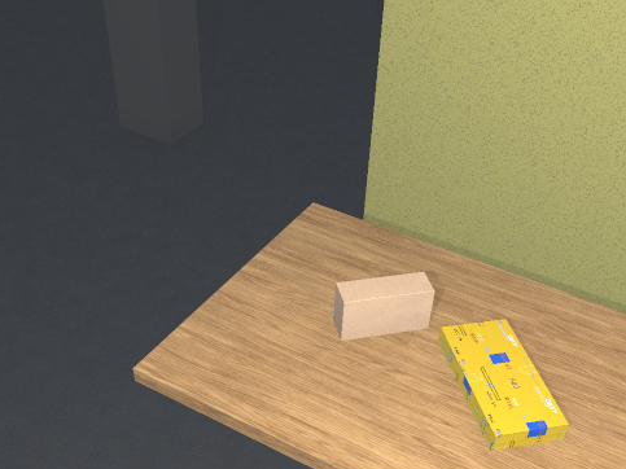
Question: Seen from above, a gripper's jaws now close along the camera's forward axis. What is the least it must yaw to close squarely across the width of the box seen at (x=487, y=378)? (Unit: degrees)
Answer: 78 deg

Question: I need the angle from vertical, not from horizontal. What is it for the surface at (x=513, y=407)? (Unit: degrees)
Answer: 90 deg

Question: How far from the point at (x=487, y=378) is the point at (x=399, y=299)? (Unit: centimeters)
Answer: 17.5 centimeters

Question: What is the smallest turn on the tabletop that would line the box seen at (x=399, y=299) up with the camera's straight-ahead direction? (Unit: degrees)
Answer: 75 deg

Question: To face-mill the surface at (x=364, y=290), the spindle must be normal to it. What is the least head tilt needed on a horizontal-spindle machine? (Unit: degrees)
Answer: 90 deg

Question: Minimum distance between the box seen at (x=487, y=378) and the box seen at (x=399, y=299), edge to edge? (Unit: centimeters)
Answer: 3.3 centimeters

